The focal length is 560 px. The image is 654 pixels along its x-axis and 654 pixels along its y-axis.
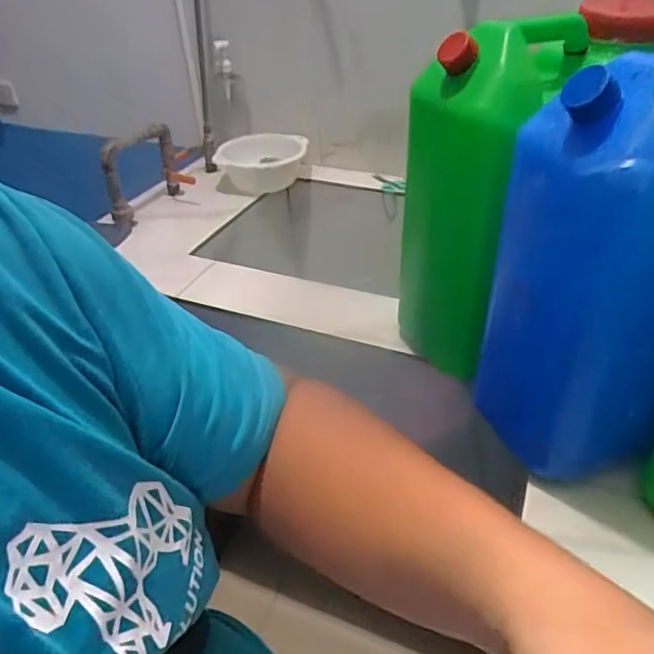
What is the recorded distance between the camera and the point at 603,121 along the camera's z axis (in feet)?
1.449

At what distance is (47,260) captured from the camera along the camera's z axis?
0.794 ft

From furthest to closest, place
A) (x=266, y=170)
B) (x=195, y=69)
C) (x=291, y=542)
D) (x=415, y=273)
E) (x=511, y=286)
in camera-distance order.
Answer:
1. (x=195, y=69)
2. (x=266, y=170)
3. (x=415, y=273)
4. (x=511, y=286)
5. (x=291, y=542)

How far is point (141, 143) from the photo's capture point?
1.236 m

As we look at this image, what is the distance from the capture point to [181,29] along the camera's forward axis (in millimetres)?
1357

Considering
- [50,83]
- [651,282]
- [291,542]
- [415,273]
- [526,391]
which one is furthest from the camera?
[50,83]

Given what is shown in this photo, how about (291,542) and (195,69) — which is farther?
(195,69)

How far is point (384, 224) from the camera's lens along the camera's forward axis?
1345 millimetres

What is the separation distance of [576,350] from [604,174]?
0.775 feet

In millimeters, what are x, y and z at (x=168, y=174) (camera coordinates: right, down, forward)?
(-358, -345, 1264)

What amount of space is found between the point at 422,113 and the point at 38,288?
54.1cm

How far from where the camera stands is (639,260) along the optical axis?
51.2 cm

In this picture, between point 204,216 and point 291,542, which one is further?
point 204,216

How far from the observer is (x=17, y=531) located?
0.678ft

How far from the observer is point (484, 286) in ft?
3.158

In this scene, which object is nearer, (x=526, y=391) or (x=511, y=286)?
(x=511, y=286)

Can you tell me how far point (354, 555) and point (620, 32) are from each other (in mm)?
675

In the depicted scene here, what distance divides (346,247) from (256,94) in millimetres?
431

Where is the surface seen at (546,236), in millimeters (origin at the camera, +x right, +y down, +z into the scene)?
(210, -87, 536)

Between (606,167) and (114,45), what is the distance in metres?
1.483

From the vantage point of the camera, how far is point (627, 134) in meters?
0.427

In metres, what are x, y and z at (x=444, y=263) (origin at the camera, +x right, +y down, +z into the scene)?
(0.205, -0.110, 0.975)

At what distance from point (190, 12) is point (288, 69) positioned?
262mm
